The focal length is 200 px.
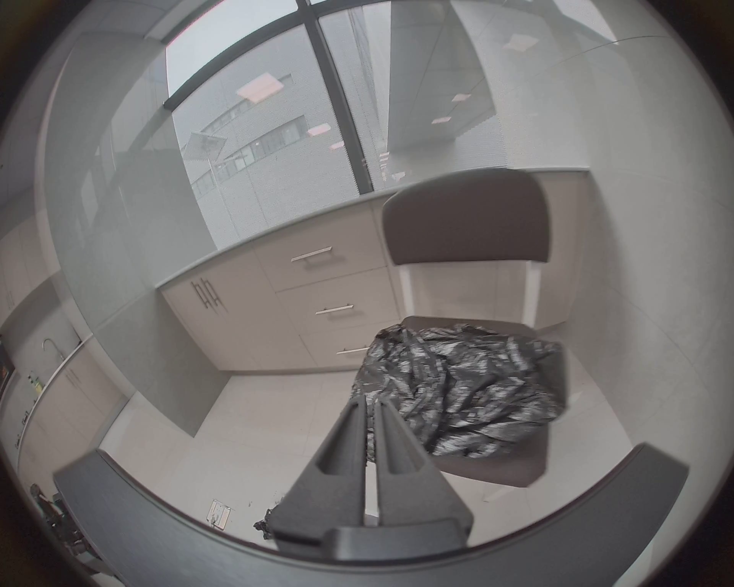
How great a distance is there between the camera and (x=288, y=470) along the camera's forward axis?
0.60 m

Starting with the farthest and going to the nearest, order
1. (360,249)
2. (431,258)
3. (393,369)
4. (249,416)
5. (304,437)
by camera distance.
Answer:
(249,416) > (304,437) > (360,249) > (431,258) > (393,369)

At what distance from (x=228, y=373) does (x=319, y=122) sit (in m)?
1.66

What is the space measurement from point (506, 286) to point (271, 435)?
1.19m

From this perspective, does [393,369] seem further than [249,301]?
No

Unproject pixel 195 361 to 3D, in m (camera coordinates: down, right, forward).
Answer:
(0.412, -1.054, 0.945)

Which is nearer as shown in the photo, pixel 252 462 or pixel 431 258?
pixel 431 258

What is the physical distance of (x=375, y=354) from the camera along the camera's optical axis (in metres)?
0.46

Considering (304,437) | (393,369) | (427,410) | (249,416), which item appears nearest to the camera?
(427,410)

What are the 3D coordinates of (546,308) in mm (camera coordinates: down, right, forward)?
(59, 744, 642)

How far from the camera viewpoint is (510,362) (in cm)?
28.3

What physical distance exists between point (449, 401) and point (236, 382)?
139.1cm

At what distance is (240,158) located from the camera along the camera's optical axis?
91.8cm

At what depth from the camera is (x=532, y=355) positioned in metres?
0.23

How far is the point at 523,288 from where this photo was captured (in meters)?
0.63

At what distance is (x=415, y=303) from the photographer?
0.59m

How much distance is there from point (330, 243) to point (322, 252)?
0.04 metres

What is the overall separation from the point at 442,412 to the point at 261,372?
1.23 m

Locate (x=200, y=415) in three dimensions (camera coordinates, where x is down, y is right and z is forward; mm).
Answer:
(732, -1009, 855)

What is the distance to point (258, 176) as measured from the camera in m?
0.97

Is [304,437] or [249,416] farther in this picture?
[249,416]

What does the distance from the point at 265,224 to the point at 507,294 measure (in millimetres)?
1316

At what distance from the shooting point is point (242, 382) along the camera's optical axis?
3.666ft
